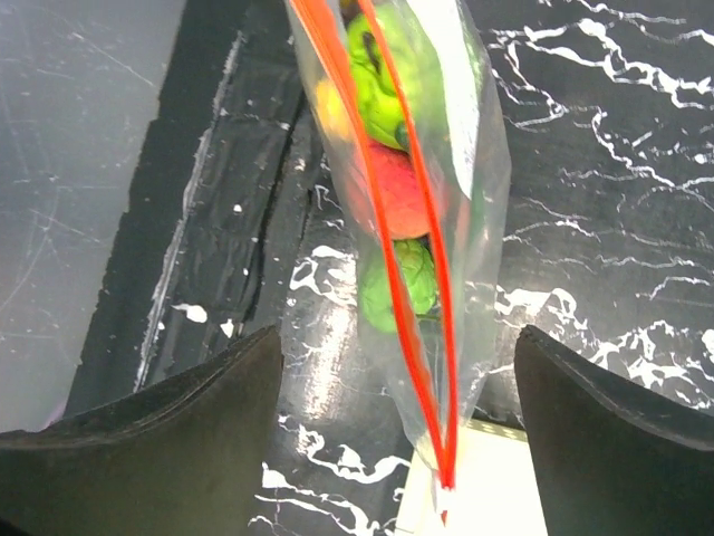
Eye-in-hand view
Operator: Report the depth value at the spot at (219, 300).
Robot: Looks like 40.1 cm.
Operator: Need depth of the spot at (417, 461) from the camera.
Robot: Somewhere near 27.6 cm.
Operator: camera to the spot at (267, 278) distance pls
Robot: It's roughly 39.8 cm from the lens.
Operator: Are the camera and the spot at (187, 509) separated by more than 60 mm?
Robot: Yes.
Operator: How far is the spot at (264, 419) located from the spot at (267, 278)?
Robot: It comes to 27.3 cm.
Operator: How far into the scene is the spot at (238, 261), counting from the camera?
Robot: 40.2 cm.
